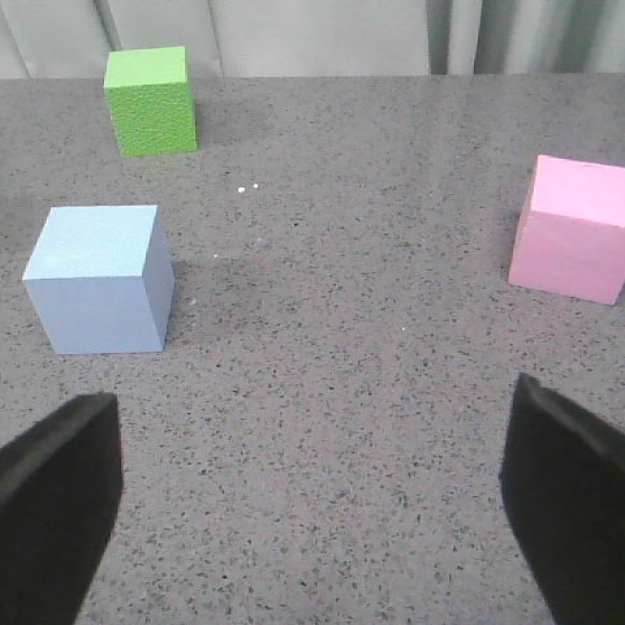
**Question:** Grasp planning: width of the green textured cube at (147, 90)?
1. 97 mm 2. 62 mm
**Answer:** 2

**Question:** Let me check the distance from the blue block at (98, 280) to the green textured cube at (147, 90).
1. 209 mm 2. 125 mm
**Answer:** 1

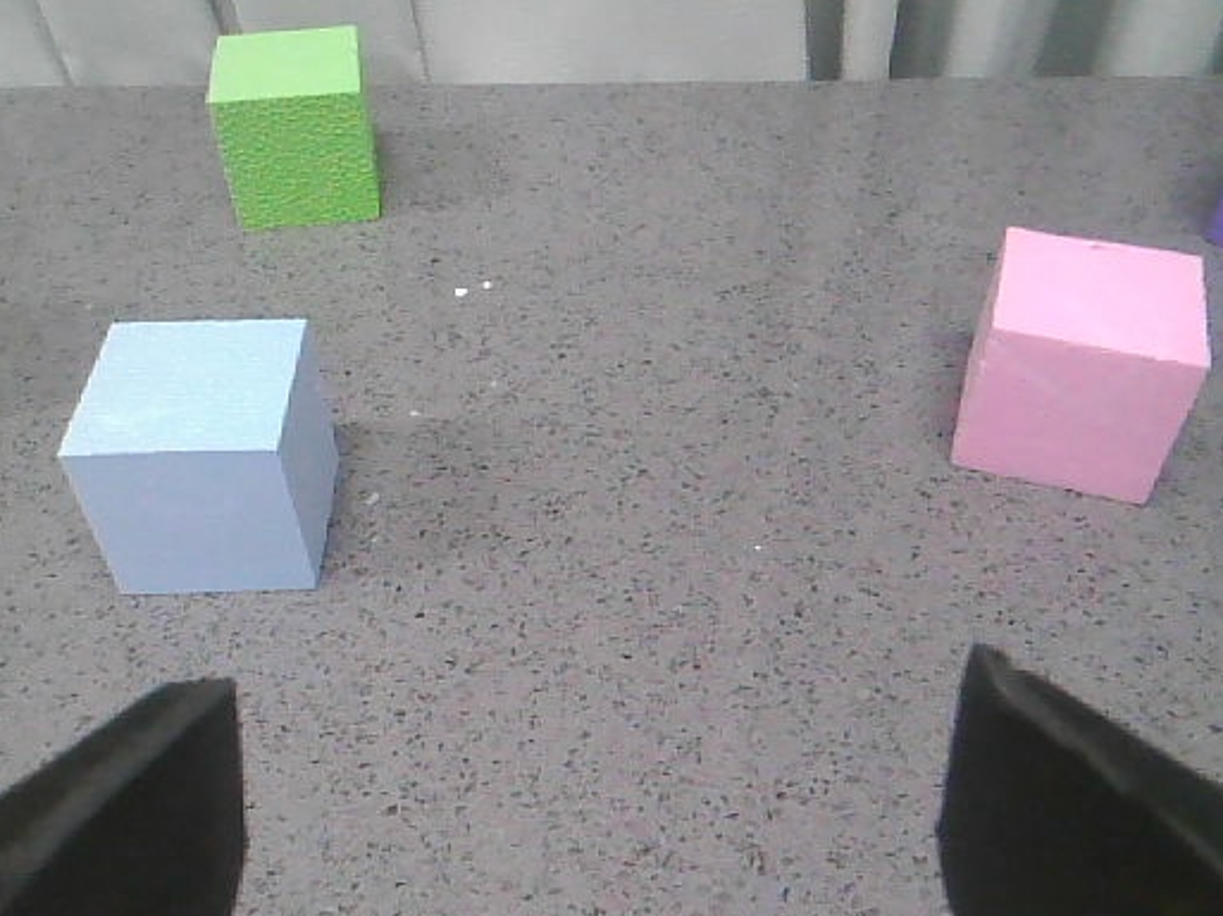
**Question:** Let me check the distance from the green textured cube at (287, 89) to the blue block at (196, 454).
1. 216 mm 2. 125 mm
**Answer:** 1

